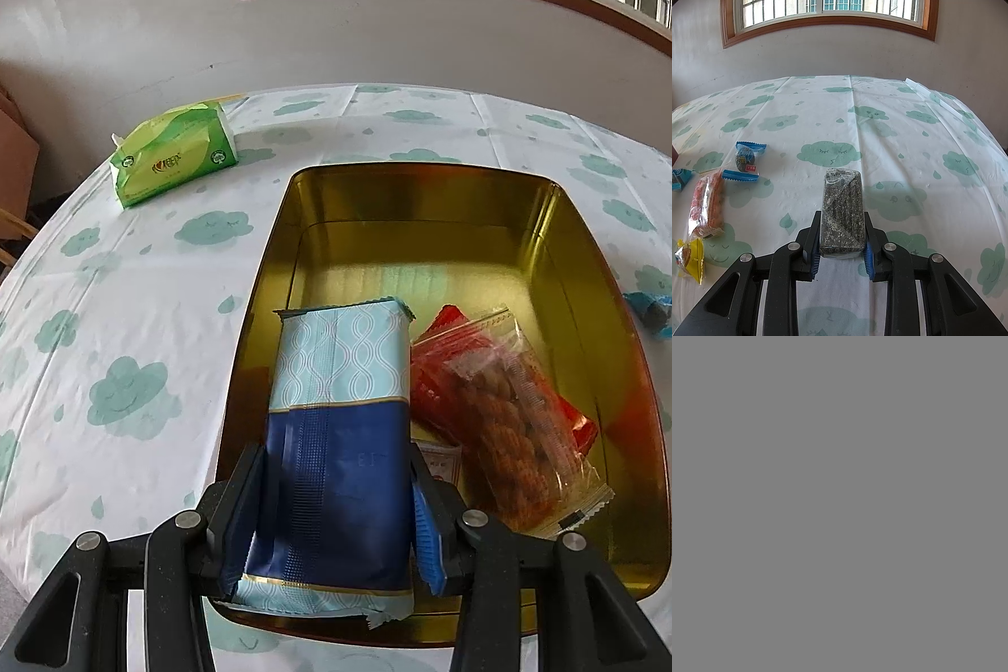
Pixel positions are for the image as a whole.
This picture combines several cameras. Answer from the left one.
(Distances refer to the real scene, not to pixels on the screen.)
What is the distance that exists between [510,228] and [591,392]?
0.13 metres

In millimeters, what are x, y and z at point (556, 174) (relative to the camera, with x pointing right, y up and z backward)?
(217, 165, -270)

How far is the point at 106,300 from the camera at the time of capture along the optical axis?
23.9cm

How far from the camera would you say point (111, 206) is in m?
0.33

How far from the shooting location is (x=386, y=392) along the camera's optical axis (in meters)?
0.11

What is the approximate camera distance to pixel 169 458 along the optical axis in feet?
0.54

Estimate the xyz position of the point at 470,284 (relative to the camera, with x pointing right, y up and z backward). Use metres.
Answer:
(0.083, 0.032, -0.204)

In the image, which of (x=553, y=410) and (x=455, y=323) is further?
(x=455, y=323)

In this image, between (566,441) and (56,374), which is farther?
(56,374)

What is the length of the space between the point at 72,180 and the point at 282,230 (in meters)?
2.21

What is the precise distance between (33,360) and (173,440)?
18.5cm

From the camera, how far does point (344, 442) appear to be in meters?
0.10

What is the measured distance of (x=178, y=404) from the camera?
18.1 cm

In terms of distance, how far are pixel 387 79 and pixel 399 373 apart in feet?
3.87

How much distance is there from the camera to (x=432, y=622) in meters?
0.10

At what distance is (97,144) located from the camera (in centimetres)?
128.4

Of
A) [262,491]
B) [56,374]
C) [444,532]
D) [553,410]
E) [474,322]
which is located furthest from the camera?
[56,374]
